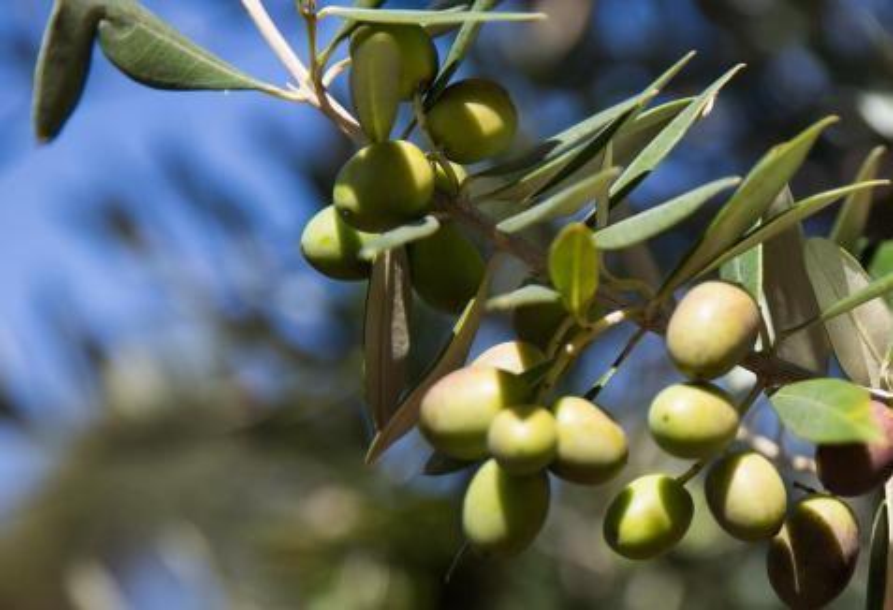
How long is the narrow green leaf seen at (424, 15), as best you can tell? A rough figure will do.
4 cm
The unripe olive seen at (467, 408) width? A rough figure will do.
2 cm
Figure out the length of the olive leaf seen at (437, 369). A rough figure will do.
5 cm
